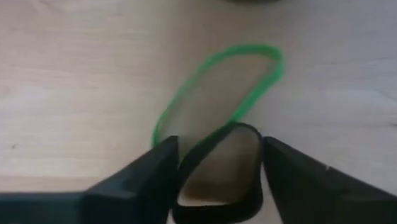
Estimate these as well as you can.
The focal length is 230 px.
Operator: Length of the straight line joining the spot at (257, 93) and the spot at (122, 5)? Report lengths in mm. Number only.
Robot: 84
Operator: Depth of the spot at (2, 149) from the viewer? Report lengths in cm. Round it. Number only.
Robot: 12
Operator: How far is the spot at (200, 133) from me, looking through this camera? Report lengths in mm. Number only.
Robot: 114
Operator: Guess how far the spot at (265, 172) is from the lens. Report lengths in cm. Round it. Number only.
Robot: 10
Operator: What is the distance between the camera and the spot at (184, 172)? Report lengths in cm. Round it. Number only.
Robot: 11
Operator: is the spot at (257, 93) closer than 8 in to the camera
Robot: Yes.
